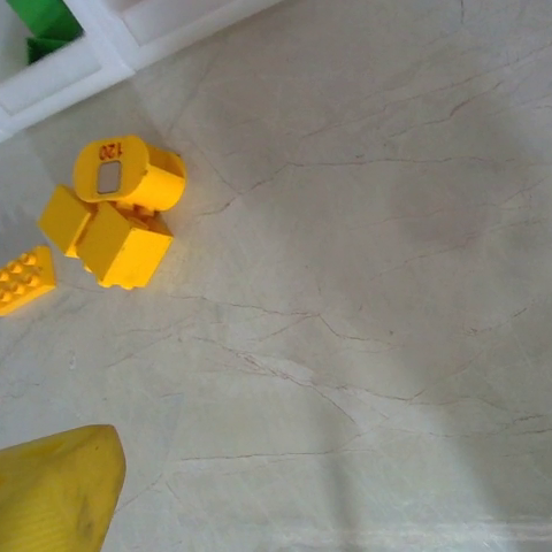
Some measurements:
[INFO] lateral correction for the flat yellow brick near (20, 281): Left
[INFO] approach-axis distance from fingertips to the unsorted yellow legos near (122, 244): 0.169 m
[INFO] end effector advance needed to reach the flat yellow brick near (20, 281): 0.220 m
[INFO] the unsorted yellow legos near (122, 244) horizontal side vs hand: Left
